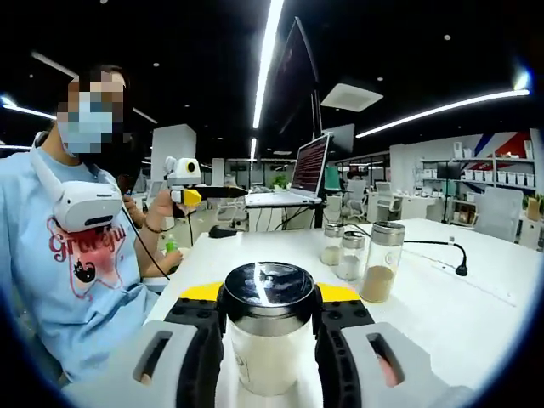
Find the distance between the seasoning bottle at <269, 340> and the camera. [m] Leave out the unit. 0.08
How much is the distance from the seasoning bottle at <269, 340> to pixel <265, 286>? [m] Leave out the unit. 0.03
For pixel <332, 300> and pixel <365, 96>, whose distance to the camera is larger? pixel <365, 96>
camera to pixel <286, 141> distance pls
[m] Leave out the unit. 5.17
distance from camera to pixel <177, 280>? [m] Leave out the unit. 0.30
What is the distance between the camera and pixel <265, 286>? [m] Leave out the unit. 0.09
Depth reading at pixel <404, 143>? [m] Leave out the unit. 4.01
